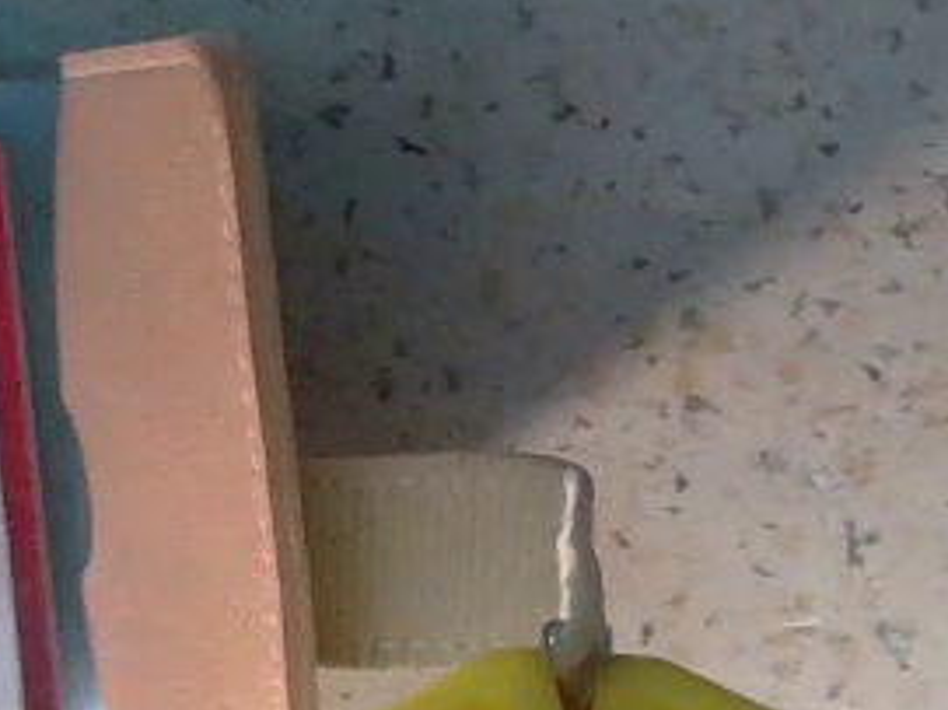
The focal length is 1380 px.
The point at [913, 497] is 0.0 cm above the work surface.
